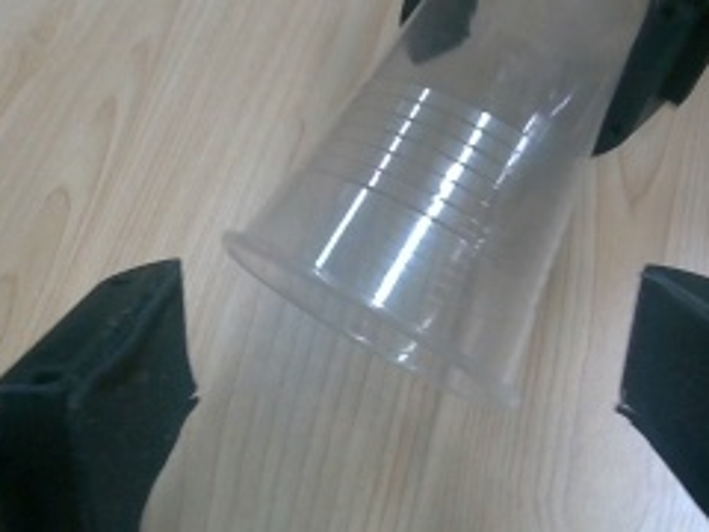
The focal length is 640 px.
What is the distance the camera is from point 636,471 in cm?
17.8

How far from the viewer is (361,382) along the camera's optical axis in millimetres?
204

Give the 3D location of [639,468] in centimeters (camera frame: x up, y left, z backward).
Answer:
(-5.7, -8.0, -17.9)

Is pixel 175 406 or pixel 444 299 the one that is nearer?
pixel 175 406

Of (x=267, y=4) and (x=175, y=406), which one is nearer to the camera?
(x=175, y=406)

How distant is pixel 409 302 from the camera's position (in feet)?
0.384

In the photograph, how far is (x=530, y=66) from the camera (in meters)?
0.133

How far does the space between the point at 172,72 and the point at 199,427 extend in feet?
0.549

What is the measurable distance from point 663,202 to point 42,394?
0.210 m

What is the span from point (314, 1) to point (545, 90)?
0.648ft

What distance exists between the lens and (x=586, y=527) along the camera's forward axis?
0.173 m

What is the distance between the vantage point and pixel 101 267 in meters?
0.244

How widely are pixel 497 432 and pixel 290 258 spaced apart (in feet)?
0.339

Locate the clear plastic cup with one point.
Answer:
[447,208]

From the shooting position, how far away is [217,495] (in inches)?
7.63

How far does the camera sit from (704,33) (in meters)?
0.133

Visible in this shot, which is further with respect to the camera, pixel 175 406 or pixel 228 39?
pixel 228 39

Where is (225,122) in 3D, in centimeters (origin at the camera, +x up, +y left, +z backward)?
(6.0, 5.4, -27.1)
